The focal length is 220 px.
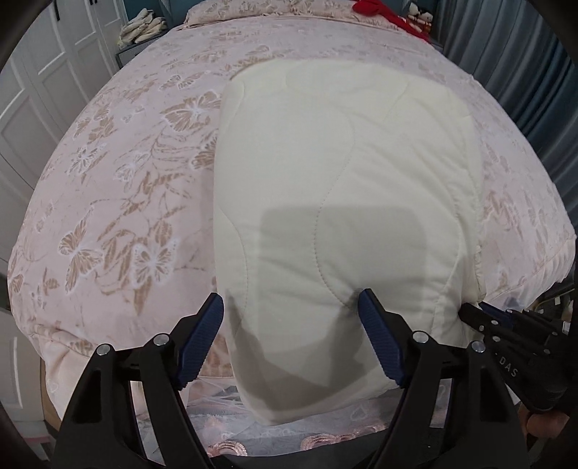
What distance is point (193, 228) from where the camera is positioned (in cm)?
24.1

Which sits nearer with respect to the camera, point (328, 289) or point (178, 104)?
point (328, 289)

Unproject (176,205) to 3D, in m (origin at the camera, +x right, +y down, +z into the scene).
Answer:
(-0.141, -0.037, 0.255)

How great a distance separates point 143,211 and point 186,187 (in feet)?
0.23

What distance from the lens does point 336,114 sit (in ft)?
0.47

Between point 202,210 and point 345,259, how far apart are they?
0.633 ft

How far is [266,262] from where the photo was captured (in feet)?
0.41

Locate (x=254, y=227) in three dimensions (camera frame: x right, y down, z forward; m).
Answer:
(-0.020, -0.004, 0.129)

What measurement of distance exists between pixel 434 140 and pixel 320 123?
94 mm

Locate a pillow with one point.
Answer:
(224,11)

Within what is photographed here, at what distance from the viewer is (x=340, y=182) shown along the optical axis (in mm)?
129

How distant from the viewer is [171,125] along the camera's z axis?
33.3 centimetres

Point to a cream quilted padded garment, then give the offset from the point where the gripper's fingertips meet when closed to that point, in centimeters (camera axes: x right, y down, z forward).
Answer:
(343, 188), offset (3.3, -6.3, -0.2)

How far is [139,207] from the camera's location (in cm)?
25.3

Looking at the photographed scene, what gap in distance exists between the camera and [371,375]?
0.11 meters

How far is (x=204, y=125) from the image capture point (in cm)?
32.6

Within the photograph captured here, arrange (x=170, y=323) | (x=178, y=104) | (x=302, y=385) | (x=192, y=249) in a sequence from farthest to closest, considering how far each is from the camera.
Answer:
(x=178, y=104)
(x=192, y=249)
(x=170, y=323)
(x=302, y=385)

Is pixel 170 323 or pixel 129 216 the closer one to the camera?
pixel 170 323

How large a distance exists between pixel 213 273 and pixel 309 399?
0.514 ft
